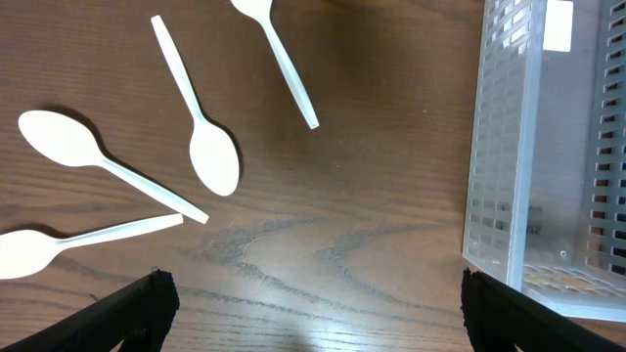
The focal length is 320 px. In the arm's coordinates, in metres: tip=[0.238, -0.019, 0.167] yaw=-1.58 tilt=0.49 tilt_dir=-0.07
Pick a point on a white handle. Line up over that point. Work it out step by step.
White handle: at (147, 186)
Where the gripper would land: (308, 221)
Gap right in the picture: about -0.140 m
Gap up in the picture: about 0.030 m
Picture right, in the arm's axes = (cos(yaw), sin(yaw)) = (cos(-1.58), sin(-1.58)) = (-0.009, -1.000)
Picture up, in the arm's axes = (-sin(yaw), cos(yaw)) = (1.000, -0.009)
Move = gap right * picture right + gap up * picture up = -0.140 * (-0.009, -1.000) + 0.030 * (1.000, -0.009) = (0.031, 0.140) m
Goal = tip + move = (0.238, -0.019) + (0.031, 0.140) = (0.269, 0.121) m
Distance to move = sqrt(0.031^2 + 0.140^2) = 0.143 m
Lined up already (within 0.02 m)? 0.143 >= 0.02, so no
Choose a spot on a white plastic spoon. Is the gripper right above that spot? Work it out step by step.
White plastic spoon: at (29, 248)
Where the gripper would land: (308, 221)
Gap right in the picture: about -0.239 m
Gap up in the picture: about -0.025 m
Picture right, in the arm's axes = (cos(yaw), sin(yaw)) = (cos(-1.58), sin(-1.58)) = (-0.009, -1.000)
Picture up, in the arm's axes = (-sin(yaw), cos(yaw)) = (1.000, -0.009)
Move = gap right * picture right + gap up * picture up = -0.239 * (-0.009, -1.000) + (-0.025) * (1.000, -0.009) = (-0.023, 0.239) m
Goal = tip + move = (0.238, -0.019) + (-0.023, 0.239) = (0.215, 0.220) m
Distance to move = sqrt((-0.023)^2 + 0.239^2) = 0.240 m
Lined up (within 0.02 m)? 0.240 >= 0.02, so no
